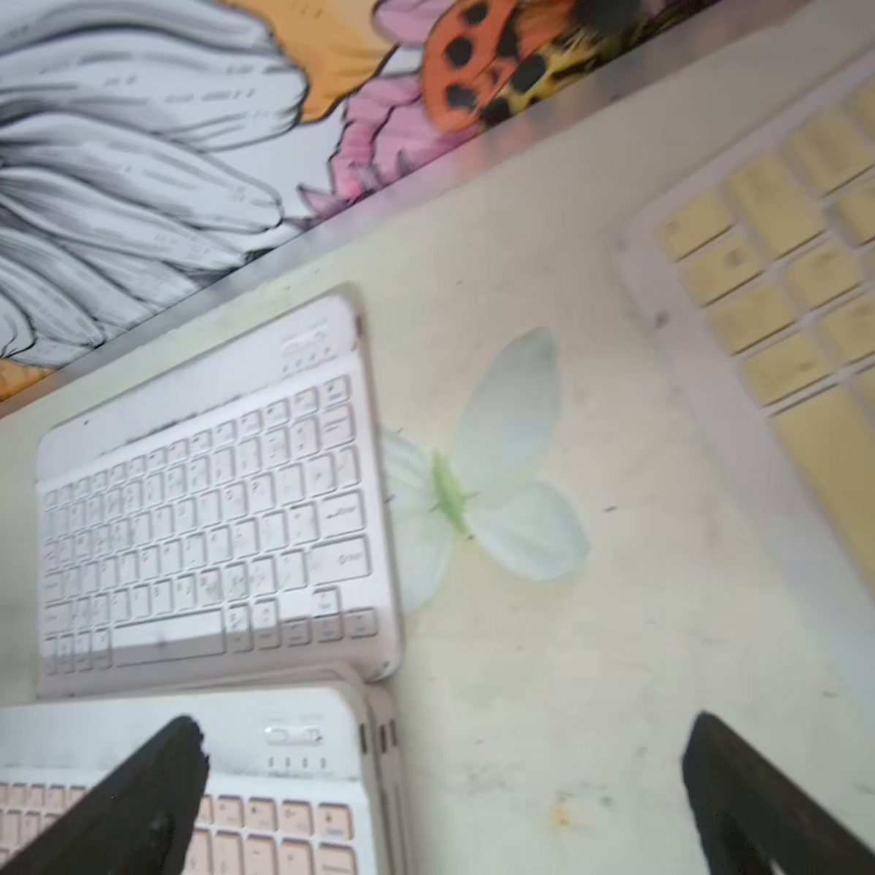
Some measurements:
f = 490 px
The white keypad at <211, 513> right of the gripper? no
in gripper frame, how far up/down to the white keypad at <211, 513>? down by 43 millimetres
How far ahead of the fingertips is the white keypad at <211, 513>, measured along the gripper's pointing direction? 142 millimetres
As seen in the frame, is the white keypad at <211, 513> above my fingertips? yes
